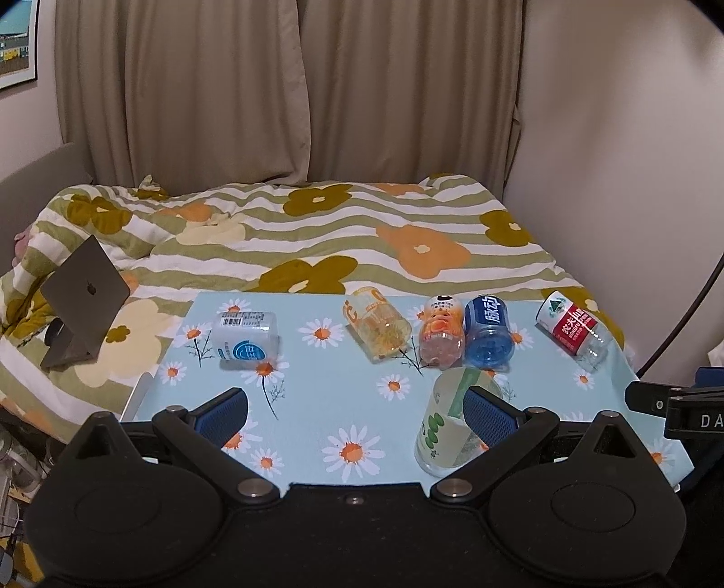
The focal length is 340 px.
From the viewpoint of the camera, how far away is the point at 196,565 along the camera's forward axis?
0.125ft

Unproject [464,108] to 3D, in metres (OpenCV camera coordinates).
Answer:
(0.520, -0.972, 1.328)

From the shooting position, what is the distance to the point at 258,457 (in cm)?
31.5

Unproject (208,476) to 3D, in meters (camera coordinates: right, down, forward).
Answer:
(-0.032, 0.035, 0.062)

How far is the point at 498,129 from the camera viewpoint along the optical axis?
1295mm

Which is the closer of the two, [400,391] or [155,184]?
[400,391]

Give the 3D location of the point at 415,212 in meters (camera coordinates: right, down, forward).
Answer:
(0.221, -0.369, 1.188)

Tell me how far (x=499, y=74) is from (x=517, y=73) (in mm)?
92

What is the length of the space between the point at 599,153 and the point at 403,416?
108.1cm

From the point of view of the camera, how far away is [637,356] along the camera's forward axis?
0.73 meters

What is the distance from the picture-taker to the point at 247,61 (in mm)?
1032

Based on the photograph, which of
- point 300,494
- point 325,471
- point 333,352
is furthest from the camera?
point 333,352

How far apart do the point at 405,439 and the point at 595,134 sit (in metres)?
1.14

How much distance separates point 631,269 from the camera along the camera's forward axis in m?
0.75

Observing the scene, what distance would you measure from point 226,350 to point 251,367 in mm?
42

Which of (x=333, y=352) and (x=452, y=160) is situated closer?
(x=333, y=352)

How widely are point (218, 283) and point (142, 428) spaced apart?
0.83 meters

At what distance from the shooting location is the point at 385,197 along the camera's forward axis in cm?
125.5

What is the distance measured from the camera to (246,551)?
43 mm

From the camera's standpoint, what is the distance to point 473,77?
119.9cm

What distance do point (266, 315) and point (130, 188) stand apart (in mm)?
1451

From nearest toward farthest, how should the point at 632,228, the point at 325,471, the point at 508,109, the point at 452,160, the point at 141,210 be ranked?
the point at 325,471 → the point at 632,228 → the point at 141,210 → the point at 508,109 → the point at 452,160

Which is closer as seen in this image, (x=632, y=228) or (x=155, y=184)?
(x=632, y=228)
